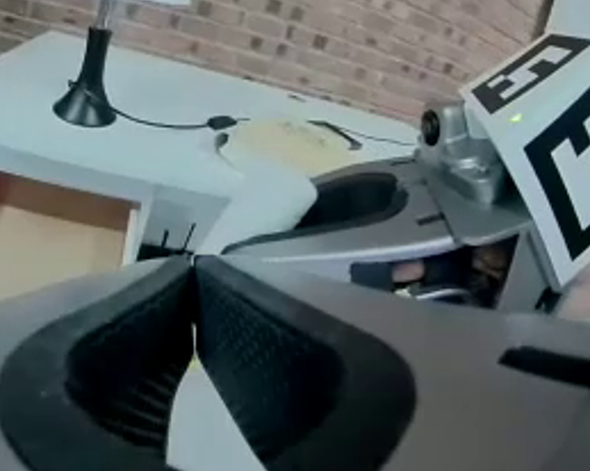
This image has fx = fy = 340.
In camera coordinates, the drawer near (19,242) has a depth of 47.8 cm.
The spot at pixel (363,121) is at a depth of 102.2 cm.
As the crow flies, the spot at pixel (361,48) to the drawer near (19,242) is 106.8 cm.
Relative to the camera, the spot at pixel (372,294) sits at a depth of 9.6 cm.
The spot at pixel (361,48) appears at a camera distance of 101.6 cm.
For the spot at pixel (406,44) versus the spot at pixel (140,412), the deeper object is the spot at pixel (406,44).
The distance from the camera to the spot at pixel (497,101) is 13.2 cm.
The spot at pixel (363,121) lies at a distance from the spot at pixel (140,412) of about 103.3 cm.
